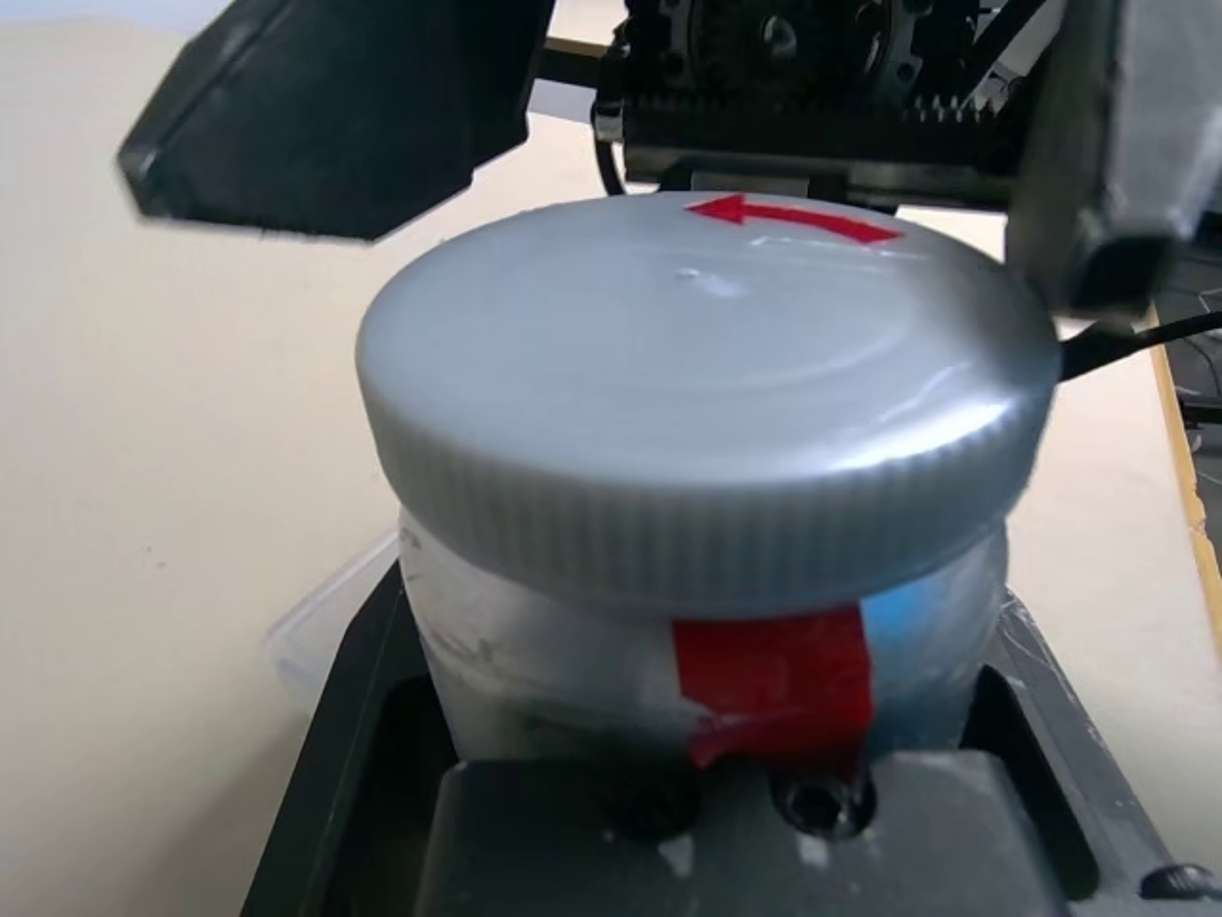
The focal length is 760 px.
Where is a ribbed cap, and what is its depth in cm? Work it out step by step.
Location: (697, 405)
Edges: (367, 405), (1047, 405)
Size in the image = 1047 - 367 = 680 px
Actual size ≈ 5.6 cm
Depth = focal length · actual size / size in the image = 760 · 5.6 / 680 = 6.3 cm
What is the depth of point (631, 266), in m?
0.077
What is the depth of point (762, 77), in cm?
12.2
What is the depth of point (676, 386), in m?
0.060
